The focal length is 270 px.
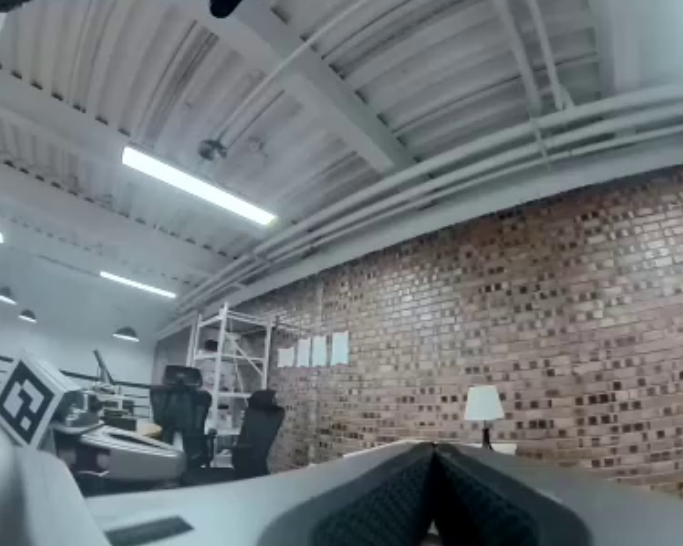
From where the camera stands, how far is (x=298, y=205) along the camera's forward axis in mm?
2907

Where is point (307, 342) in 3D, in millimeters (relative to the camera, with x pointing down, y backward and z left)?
(681, -2776, 352)

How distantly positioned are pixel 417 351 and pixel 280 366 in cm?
174.8

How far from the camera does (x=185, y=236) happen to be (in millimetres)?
3728

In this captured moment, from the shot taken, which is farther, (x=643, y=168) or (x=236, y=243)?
(x=236, y=243)

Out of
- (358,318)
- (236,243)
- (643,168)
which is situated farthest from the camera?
(236,243)

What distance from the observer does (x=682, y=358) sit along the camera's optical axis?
62.1cm

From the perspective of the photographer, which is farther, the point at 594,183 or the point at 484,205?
the point at 484,205

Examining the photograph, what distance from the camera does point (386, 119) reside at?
6.064ft

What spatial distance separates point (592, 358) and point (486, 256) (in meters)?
0.950

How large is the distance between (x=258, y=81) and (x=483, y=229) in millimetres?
1836

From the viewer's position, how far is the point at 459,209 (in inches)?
76.33

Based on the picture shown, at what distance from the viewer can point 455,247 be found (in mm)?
1887

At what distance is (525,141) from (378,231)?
1421 millimetres

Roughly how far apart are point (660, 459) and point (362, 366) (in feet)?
6.877

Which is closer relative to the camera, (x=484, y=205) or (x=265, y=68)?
(x=265, y=68)

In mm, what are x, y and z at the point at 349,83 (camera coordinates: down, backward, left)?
(-1206, -1635, 16)

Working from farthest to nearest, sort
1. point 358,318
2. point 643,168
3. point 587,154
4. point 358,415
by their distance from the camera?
point 358,318 → point 358,415 → point 587,154 → point 643,168

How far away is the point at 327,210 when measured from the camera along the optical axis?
2.325 meters

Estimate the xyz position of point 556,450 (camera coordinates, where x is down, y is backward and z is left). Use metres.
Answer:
(0.958, -0.970, -1.076)

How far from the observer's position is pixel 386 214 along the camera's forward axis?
7.192ft

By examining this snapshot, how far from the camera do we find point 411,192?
6.230ft

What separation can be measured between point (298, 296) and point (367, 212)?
4.555 feet
